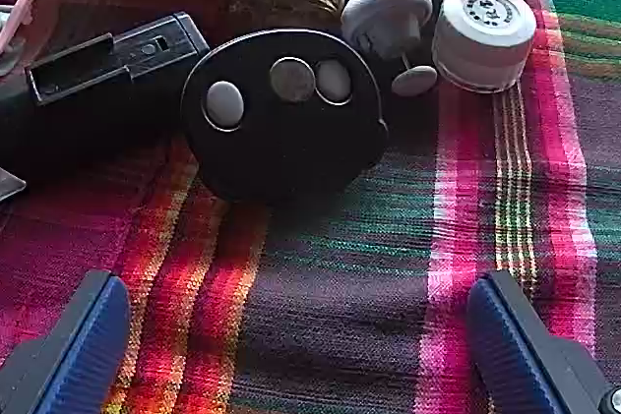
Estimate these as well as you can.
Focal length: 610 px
**In a frame centered on the black oval remote seen at (283, 110) with image x pointing right, is the x coordinate of the black flashlight seen at (82, 100) negative or positive?**
negative

**An arm moving in from the image's left side grabs the first object it reaches horizontally. Which is it, the black oval remote seen at (283, 110) or the black flashlight seen at (82, 100)?**
the black flashlight

